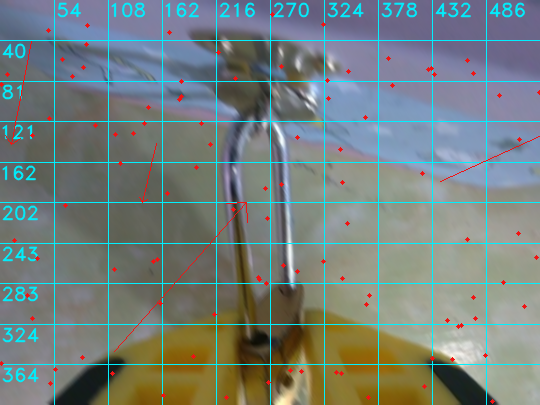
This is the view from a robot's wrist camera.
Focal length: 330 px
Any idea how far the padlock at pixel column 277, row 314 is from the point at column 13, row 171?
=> 10.4 cm
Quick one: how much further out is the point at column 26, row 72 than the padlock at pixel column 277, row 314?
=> 2.9 cm
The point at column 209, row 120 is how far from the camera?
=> 11.3 cm
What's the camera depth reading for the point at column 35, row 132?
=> 11.5 cm
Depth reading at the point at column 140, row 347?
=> 6.9 cm
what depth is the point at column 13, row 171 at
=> 11.5 cm
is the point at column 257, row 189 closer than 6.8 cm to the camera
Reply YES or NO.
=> NO
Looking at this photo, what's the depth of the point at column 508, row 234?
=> 11.3 cm
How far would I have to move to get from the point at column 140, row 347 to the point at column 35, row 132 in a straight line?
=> 9.0 cm
